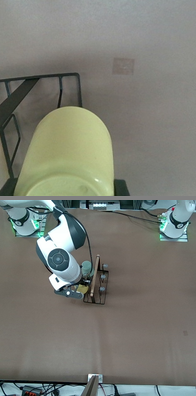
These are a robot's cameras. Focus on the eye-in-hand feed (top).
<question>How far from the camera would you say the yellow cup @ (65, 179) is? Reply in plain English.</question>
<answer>It's about 12.1 cm away.</answer>
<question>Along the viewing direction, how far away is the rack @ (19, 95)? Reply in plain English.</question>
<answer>Roughly 27.0 cm from the viewpoint.</answer>
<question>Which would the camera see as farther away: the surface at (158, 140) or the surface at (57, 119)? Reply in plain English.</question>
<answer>The surface at (158, 140), it's more distant.</answer>
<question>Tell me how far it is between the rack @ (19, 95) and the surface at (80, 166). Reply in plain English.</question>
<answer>It's about 17.0 cm.</answer>
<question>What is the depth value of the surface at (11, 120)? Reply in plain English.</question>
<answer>I'd say 36.1 cm.</answer>
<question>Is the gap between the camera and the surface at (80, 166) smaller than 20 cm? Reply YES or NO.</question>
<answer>YES</answer>
